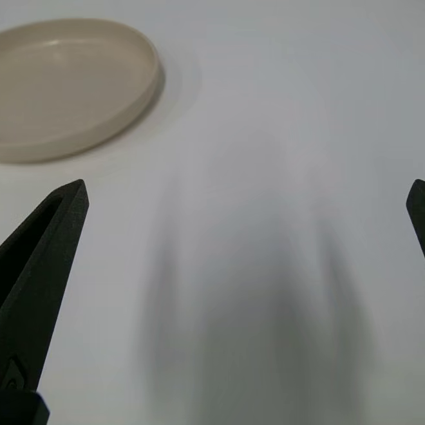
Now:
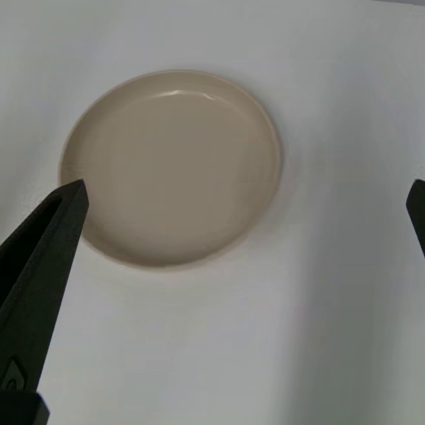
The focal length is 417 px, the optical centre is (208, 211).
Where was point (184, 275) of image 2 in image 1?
[73, 170]
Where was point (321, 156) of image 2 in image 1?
[199, 70]
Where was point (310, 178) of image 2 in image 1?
[192, 83]
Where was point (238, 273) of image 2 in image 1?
[134, 157]
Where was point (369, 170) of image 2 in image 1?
[246, 71]
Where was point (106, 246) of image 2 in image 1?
out of view
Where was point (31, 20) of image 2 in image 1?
out of view
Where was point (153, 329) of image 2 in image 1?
hidden
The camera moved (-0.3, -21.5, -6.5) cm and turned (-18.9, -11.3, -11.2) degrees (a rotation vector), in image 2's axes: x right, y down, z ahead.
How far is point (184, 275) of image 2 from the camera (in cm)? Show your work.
In image 1: (73, 170)
Lens distortion: small
With the camera's turn undone = (73, 170) rotated by (18.9, 11.3, 11.2) degrees = (176, 7)
Parallax in y = 7 − 275 = -268 px
Pixels from centre = 7 − 211 = -204 px
Depth = (focal length × move down − pixels from centre × move ahead) ÷ parallax = (417 × (-21.5) − (-204) × (-6.5)) ÷ (-268) = (-8965.5 − 1326) ÷ (-268) = -10291.5 ÷ (-268) = 38.4 cm
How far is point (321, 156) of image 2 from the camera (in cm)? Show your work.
In image 1: (199, 70)
Lens distortion: small
With the camera's turn undone = (199, 70) rotated by (18.9, 11.3, 11.2) degrees = (338, -105)
Parallax in y = -105 − 156 = -261 px
Pixels from centre = -105 − 211 = -316 px
Depth = (focal length × move down − pixels from centre × move ahead) ÷ parallax = (417 × (-21.5) − (-316) × (-6.5)) ÷ (-261) = (-8965.5 − 2054) ÷ (-261) = -11019.5 ÷ (-261) = 42.2 cm
